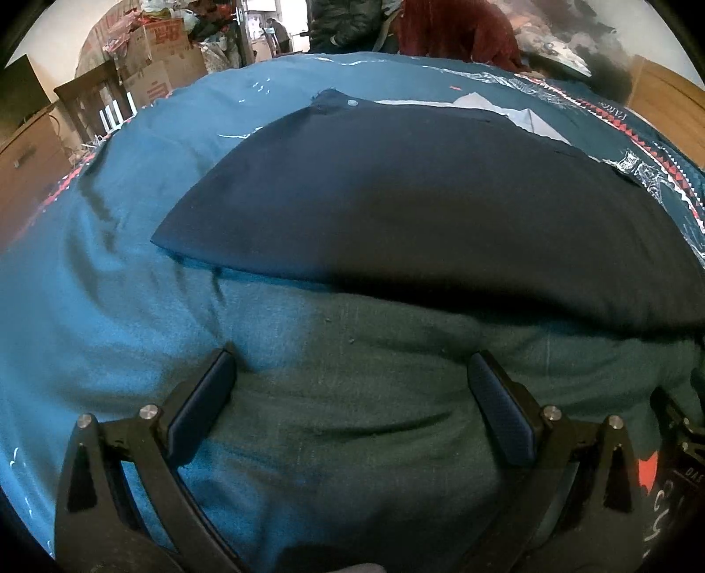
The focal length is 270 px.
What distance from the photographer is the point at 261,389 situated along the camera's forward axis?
0.098 m

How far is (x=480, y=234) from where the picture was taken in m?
0.108

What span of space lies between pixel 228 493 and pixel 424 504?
72 mm

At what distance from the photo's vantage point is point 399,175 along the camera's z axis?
5.15 inches

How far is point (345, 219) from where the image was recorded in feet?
0.389

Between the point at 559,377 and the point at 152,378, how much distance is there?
18.5cm

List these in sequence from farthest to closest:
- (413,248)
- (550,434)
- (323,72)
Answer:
(323,72) > (413,248) > (550,434)

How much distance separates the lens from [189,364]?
0.099 metres

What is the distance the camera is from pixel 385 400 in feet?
0.304

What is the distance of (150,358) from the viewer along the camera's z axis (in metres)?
0.099

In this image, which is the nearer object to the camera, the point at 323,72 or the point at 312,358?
the point at 312,358

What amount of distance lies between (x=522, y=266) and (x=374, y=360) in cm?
7.4

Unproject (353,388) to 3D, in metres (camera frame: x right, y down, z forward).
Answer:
(0.002, 0.040, 0.096)

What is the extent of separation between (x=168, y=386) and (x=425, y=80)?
50.9 centimetres

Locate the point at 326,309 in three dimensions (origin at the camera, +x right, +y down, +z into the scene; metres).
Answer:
(-0.009, 0.011, 0.109)

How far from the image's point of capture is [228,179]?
5.31 inches

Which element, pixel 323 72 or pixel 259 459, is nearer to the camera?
pixel 259 459
